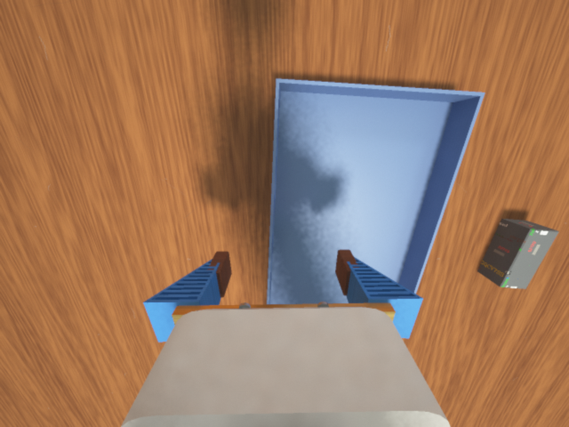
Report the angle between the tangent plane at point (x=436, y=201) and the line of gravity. ~0 deg
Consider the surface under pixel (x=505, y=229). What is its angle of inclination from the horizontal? ~90 deg
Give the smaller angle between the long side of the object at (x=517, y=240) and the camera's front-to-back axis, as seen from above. ~1 deg
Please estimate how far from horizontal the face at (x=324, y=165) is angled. ~0 deg
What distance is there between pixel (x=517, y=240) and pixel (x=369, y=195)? ~13.6 cm
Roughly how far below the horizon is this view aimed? ~70 deg
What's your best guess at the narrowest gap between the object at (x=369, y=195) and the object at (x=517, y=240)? ~7.7 cm
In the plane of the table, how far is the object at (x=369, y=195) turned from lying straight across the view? ~86 deg
